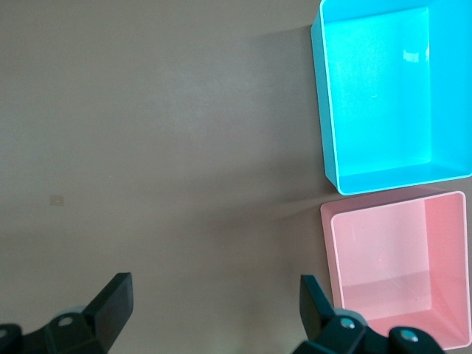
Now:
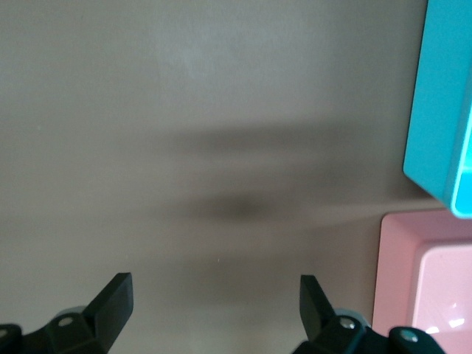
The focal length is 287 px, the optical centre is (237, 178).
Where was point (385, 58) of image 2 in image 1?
[300, 114]
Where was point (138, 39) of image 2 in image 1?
[164, 121]
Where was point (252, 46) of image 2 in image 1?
[226, 117]
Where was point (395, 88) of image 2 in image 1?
[310, 129]
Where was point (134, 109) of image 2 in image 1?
[164, 159]
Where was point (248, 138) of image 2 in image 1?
[231, 167]
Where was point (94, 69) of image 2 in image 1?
[141, 140]
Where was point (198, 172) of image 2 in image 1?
[204, 191]
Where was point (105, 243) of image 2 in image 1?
[151, 242]
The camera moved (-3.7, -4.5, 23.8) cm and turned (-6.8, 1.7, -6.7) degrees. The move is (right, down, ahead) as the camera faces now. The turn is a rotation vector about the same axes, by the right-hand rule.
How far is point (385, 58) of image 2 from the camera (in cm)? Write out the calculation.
In image 1: (300, 114)
Lens distortion: small
Without the rotation = (300, 114) rotated by (6.8, -1.7, 6.7) degrees = (302, 85)
Disparity in x = 302 - 385 = -83 px
Pixels from centre = 302 - 237 = 65 px
Depth = (focal length · move right - pixels from centre · move ahead) / disparity = (287 · (-3.7) - 65 · 23.8) / (-83) = (-1061.9 - 1547) / (-83) = -2608.9 / (-83) = 31.4 cm
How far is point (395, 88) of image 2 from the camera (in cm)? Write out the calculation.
In image 1: (310, 129)
Lens distortion: small
Without the rotation = (310, 129) rotated by (6.8, -1.7, 6.7) degrees = (310, 102)
Disparity in x = 310 - 395 = -85 px
Pixels from centre = 310 - 237 = 73 px
Depth = (focal length · move right - pixels from centre · move ahead) / disparity = (287 · (-3.7) - 73 · 23.8) / (-85) = (-1061.9 - 1737.4) / (-85) = -2799.3 / (-85) = 32.9 cm
